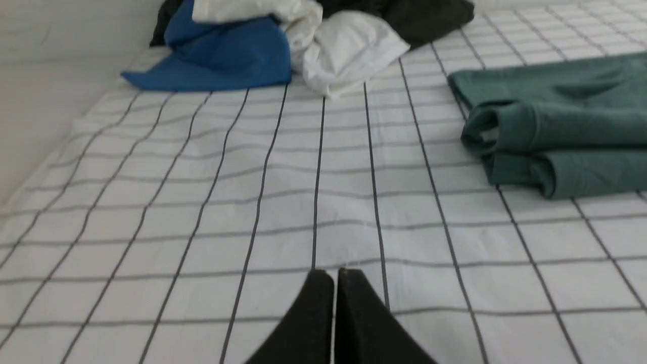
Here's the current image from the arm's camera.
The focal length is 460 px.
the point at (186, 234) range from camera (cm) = 35
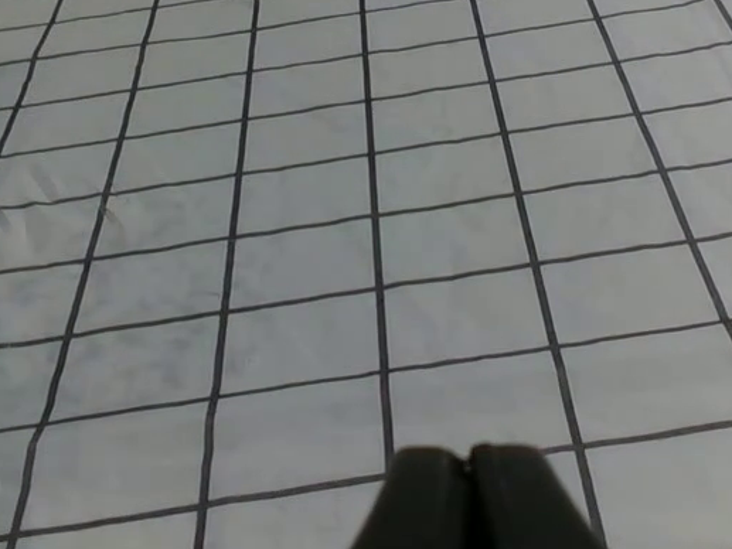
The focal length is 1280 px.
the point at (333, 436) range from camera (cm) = 34
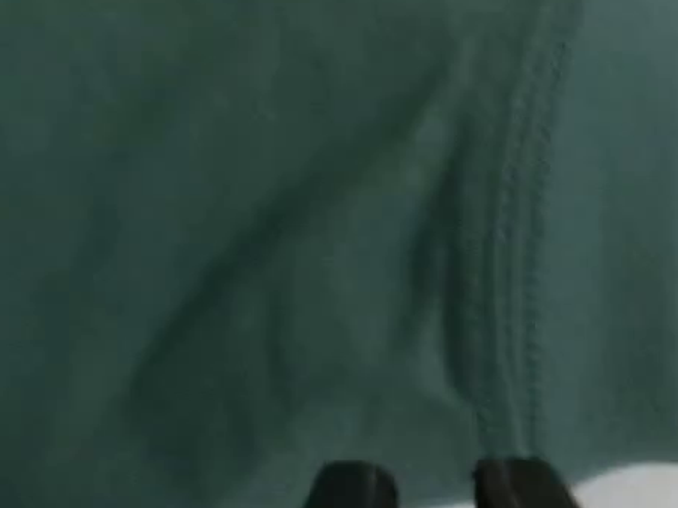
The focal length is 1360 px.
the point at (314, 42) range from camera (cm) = 21
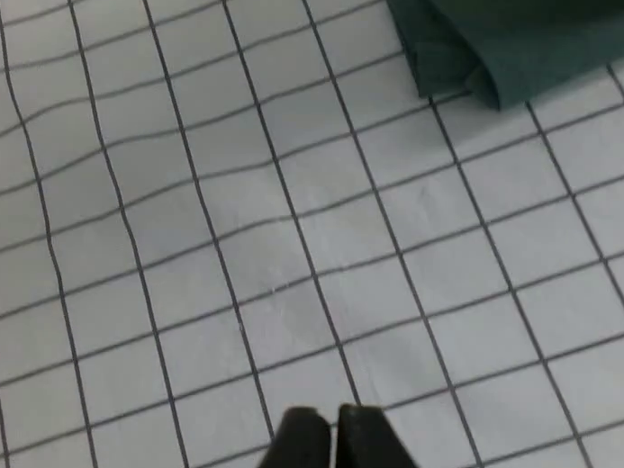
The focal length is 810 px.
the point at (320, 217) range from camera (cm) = 45
